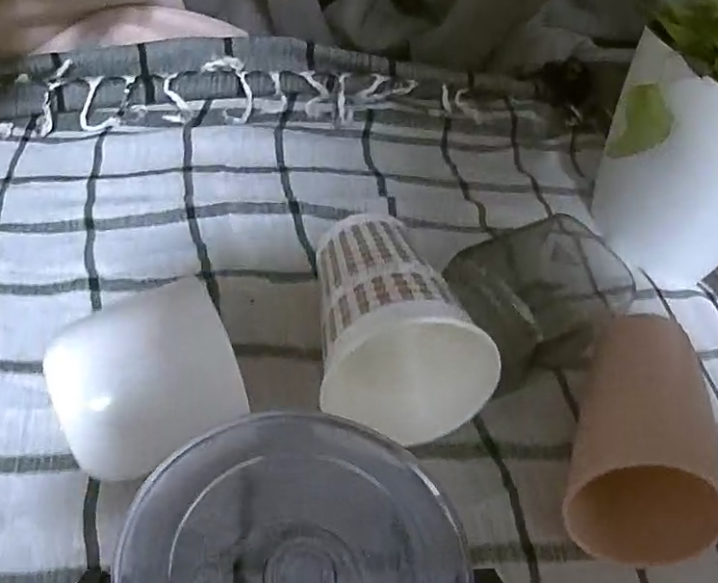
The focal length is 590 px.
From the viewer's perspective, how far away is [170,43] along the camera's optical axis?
401mm

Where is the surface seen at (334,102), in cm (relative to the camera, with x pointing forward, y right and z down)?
(43.6, -1.5, -14.5)

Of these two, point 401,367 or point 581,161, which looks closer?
point 401,367

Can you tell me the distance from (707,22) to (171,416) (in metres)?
0.337

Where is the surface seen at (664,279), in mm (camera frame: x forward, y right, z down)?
(398, 225, -20)

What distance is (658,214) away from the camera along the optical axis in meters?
0.369

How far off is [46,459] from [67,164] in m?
0.223

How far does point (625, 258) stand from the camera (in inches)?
16.02

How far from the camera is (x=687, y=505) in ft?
0.726

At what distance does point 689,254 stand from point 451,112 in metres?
0.213

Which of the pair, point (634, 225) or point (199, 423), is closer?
point (199, 423)

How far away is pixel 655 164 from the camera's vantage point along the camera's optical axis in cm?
35.0

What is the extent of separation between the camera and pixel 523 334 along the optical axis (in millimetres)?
251

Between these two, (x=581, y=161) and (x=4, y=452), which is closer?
(x=4, y=452)

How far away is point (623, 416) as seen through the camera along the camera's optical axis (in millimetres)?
221

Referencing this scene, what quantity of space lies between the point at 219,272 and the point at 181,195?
72 mm

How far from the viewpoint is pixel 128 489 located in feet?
0.700

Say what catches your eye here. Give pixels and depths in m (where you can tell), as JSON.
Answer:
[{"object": "grey glass", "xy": [536, 299]}, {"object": "green plant", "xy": [709, 160], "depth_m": 0.317}, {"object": "patterned paper cup", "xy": [392, 342], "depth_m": 0.215}, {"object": "white cup", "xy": [146, 391], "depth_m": 0.187}, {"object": "pink cup", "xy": [647, 448], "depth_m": 0.200}]
